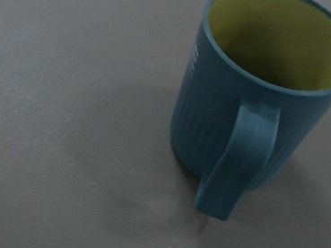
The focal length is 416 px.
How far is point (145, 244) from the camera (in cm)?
22.2
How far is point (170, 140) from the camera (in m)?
0.269
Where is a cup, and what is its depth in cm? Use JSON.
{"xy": [264, 90], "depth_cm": 18.0}
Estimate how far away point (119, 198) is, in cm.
23.7
